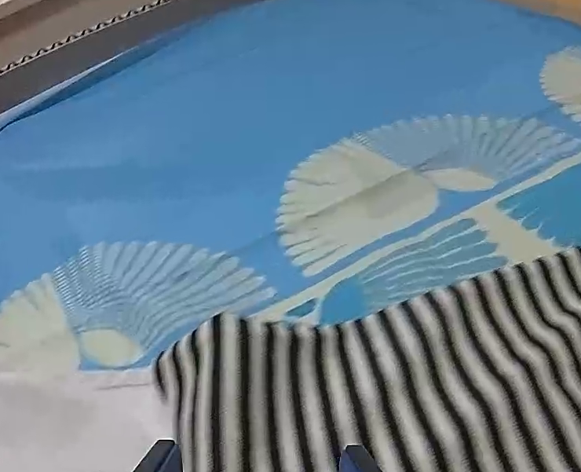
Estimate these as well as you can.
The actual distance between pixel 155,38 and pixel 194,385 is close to 75.2 cm.
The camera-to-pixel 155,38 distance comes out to 92.1 cm.
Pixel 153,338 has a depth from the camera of 39.0 cm.
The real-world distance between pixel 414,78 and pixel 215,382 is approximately 43.5 cm.
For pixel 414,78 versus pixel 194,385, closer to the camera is pixel 194,385.
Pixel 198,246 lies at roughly 46.0 cm from the camera.
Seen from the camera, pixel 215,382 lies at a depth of 31.0 cm.
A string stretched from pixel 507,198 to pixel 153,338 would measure 28.1 cm.
